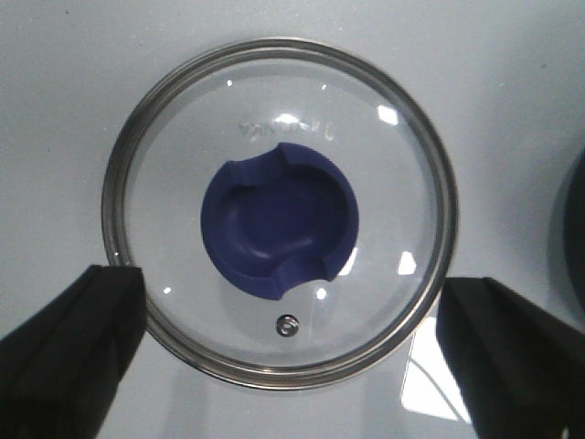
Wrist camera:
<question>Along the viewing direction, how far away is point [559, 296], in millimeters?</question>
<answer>229 mm from the camera.</answer>
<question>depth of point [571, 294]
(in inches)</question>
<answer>9.0 in.</answer>
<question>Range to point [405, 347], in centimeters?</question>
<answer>Somewhere near 23.1 cm.</answer>
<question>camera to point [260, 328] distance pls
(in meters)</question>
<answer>That's 0.230 m.</answer>
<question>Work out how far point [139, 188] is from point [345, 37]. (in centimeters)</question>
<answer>It's about 13.1 cm.</answer>
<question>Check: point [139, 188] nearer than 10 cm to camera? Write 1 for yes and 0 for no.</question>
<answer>0</answer>
